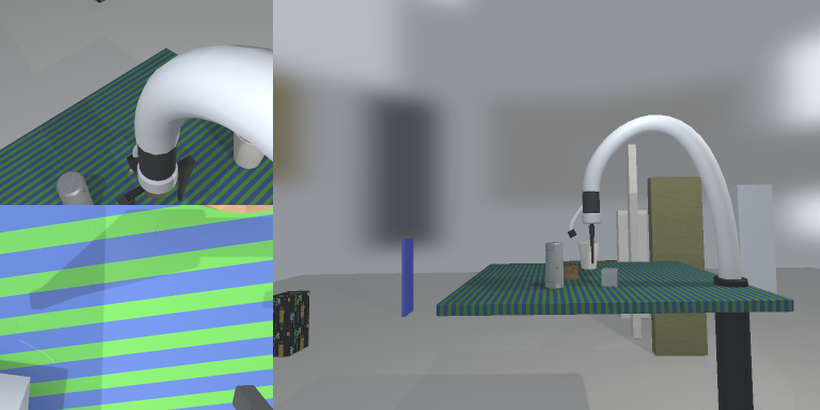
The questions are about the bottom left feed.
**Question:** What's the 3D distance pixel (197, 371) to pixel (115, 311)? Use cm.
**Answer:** The distance is about 5.5 cm.

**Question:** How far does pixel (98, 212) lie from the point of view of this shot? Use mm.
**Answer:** Estimated at 137 mm.

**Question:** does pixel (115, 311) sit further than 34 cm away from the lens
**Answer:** no

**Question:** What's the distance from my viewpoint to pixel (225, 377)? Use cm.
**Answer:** The camera is 17.3 cm from pixel (225, 377).

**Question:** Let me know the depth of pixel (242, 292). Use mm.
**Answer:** The depth is 156 mm.

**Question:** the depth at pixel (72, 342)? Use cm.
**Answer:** About 15.6 cm.

